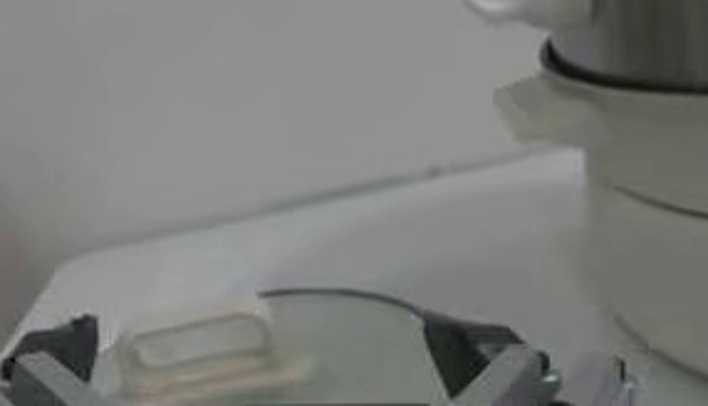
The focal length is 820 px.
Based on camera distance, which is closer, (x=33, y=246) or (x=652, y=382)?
(x=652, y=382)

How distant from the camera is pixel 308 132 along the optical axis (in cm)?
74.0

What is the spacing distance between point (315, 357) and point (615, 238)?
7.26 inches

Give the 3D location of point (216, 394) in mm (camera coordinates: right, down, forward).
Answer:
(-76, 104, 446)

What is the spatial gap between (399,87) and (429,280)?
0.733 feet

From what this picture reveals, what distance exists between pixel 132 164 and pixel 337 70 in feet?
0.689

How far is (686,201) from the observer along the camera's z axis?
375 millimetres

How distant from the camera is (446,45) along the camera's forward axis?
0.719 m

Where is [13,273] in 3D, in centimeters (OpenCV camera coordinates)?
(-33.9, 7.1, 77.5)

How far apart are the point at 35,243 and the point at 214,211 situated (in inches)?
7.16

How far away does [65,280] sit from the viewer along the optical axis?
696 millimetres

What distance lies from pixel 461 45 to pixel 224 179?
0.244 meters

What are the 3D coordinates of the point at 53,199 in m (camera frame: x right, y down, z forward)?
(-0.289, -0.003, 0.751)

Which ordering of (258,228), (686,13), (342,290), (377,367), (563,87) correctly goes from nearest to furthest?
(686,13) < (563,87) < (377,367) < (342,290) < (258,228)

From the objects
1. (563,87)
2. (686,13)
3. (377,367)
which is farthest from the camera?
(377,367)

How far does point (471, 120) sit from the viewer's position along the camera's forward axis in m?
0.743

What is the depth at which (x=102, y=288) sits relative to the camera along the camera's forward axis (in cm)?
66.7

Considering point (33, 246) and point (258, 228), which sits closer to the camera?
point (258, 228)

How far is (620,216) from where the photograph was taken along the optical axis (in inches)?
16.46

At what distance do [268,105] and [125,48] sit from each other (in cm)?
14.0

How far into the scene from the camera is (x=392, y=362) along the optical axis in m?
0.482

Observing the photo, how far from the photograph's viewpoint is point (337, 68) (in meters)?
0.721
